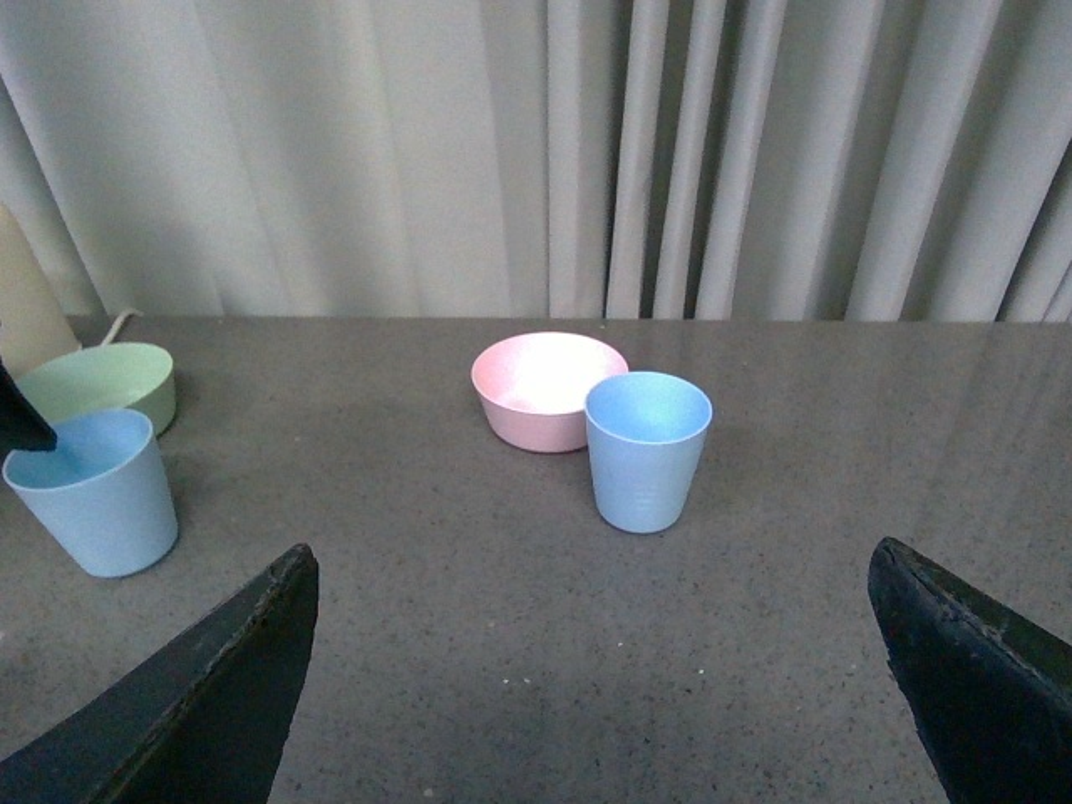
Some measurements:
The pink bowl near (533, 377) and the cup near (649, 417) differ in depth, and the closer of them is the cup.
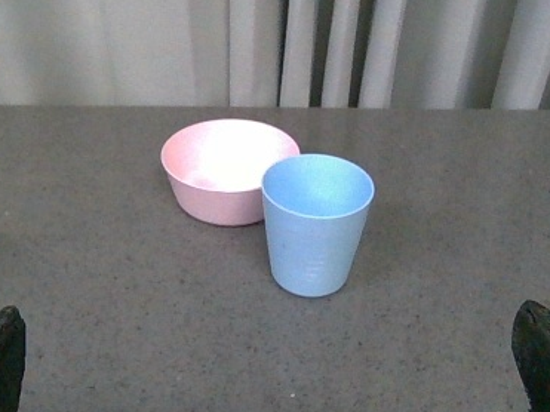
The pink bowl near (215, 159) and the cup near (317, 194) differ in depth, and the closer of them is the cup.
